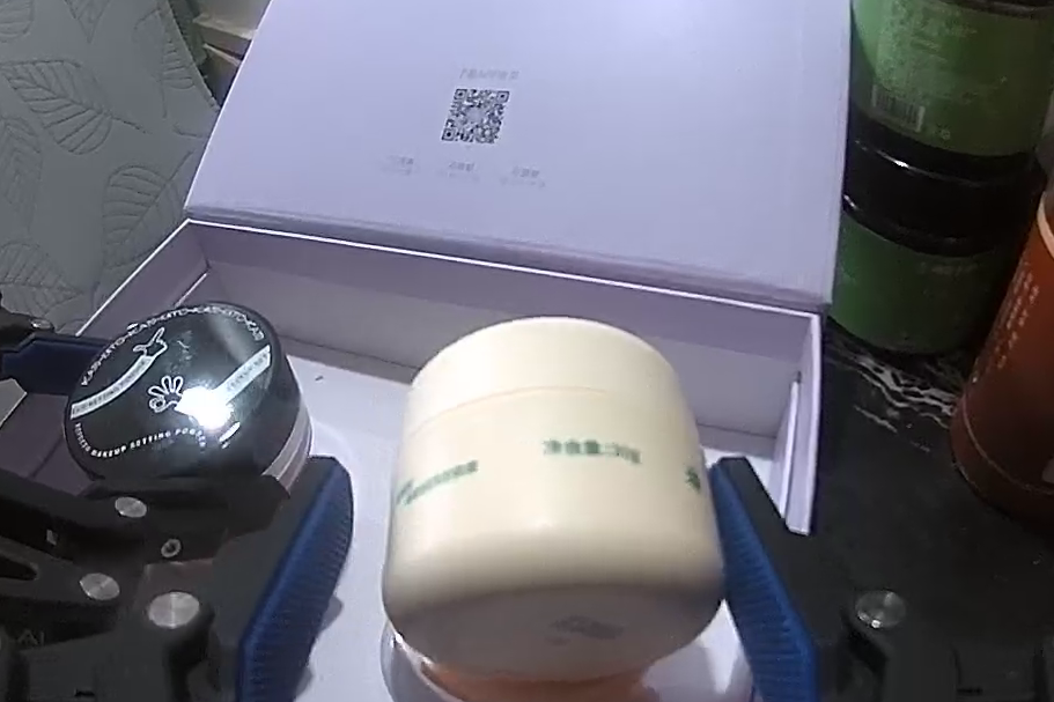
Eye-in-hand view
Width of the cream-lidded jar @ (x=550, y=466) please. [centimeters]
4.5 cm
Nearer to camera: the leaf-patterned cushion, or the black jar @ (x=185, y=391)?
the black jar
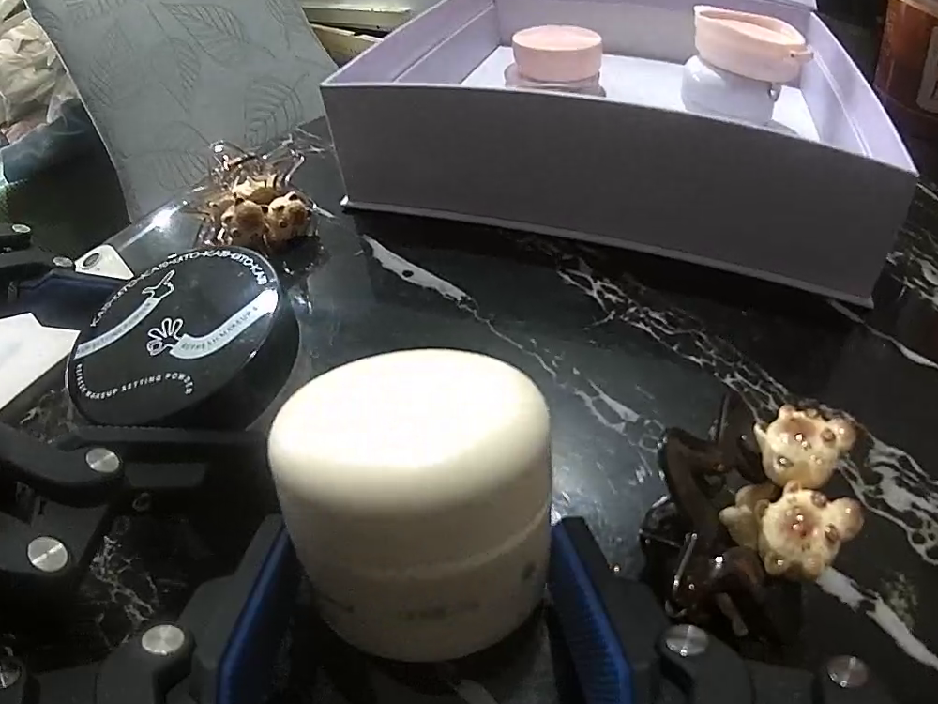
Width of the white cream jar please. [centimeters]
5.0 cm
